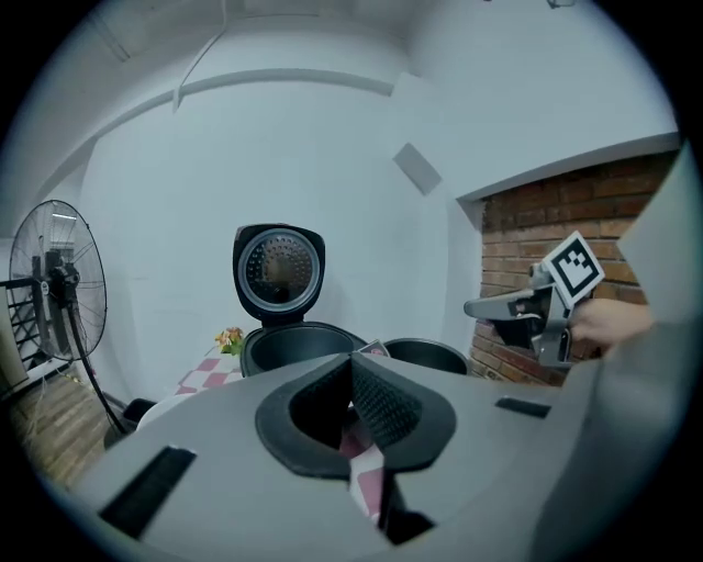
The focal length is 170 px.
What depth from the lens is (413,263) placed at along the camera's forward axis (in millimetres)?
759

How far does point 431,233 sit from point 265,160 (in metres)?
0.80

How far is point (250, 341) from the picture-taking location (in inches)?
13.98

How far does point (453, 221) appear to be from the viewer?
610mm

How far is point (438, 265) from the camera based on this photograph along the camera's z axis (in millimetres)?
666

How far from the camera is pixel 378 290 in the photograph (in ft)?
2.39

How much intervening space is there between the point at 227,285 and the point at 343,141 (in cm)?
81.5

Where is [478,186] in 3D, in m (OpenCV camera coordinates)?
(0.489, -0.346, 0.488)

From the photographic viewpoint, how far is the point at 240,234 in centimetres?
34.7

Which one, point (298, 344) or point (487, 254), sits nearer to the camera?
point (298, 344)

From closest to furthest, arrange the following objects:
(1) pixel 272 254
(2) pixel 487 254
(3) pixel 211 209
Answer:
1. (1) pixel 272 254
2. (3) pixel 211 209
3. (2) pixel 487 254

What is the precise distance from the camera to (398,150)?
64.3 cm

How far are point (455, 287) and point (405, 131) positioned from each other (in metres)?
0.74

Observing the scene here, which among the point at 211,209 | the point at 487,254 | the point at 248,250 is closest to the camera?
the point at 248,250

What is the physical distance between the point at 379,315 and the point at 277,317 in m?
0.46

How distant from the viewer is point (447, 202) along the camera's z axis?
23.65 inches

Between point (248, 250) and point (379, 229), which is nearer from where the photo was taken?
point (248, 250)

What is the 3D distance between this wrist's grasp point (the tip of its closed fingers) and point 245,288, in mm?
394

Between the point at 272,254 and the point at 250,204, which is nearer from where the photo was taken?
the point at 272,254

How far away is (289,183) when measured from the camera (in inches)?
23.97

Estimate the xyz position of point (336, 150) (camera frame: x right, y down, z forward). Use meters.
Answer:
(-0.057, -0.566, 0.635)

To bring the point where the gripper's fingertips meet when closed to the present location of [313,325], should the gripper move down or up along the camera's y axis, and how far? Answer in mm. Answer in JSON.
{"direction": "down", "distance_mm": 93}

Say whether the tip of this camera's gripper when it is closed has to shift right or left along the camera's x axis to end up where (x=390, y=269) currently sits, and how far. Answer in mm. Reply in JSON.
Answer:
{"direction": "right", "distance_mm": 178}

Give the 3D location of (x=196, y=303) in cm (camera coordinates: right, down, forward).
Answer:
(-66.1, 11.5, 55.8)

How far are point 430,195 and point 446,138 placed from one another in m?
0.29

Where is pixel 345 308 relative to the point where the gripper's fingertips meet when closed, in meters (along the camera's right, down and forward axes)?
(-0.025, 0.085, 0.592)

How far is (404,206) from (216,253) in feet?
2.79
